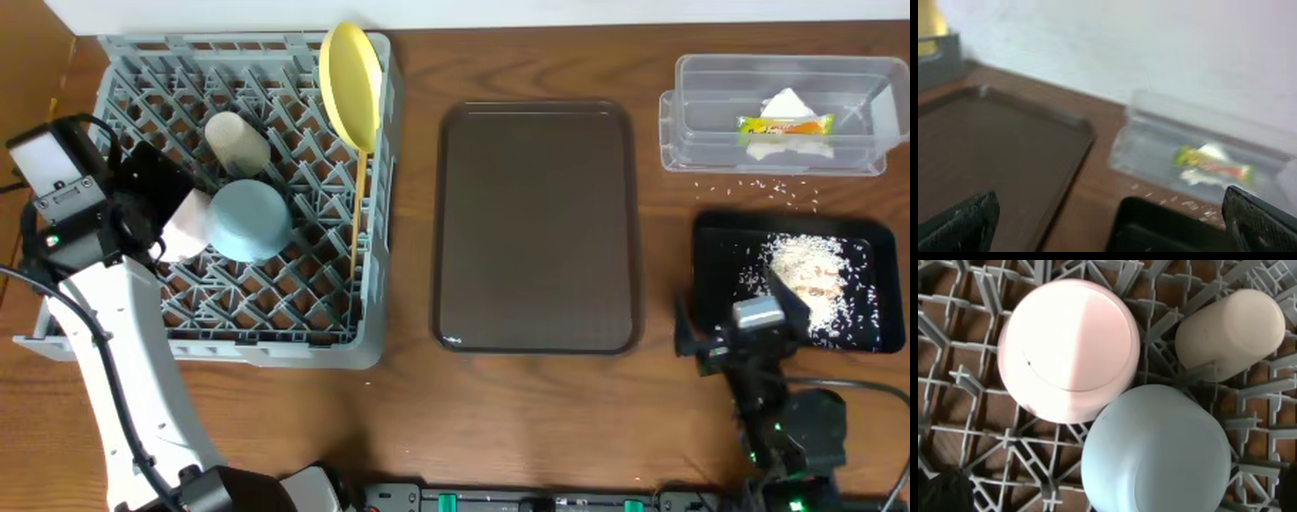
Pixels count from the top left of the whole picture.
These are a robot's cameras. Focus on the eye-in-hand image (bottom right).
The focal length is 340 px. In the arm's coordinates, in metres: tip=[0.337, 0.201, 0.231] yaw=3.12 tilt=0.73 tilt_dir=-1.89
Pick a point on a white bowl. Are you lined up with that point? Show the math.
White bowl: at (1067, 350)
Spot straight below the gripper: (1053, 456)
Gap right in the picture ≈ -0.001 m
Gap up in the picture ≈ 0.077 m
Picture right, in the arm's axes = (cos(yaw), sin(yaw)) = (cos(3.12), sin(3.12)) = (-1.000, 0.022)
Picture up, in the arm's axes = (-sin(yaw), cos(yaw)) = (-0.022, -1.000)
Move = gap right × picture right + gap up × picture up = -0.001 × (-1.000, 0.022) + 0.077 × (-0.022, -1.000) = (-0.001, -0.077) m
New position = tip + move = (0.337, 0.201) + (-0.001, -0.077) = (0.336, 0.124) m
Length of the move = √((-0.001)² + (-0.077)²) = 0.077 m
Lined up (within 0.02 m)? 0.077 ≥ 0.02, so no
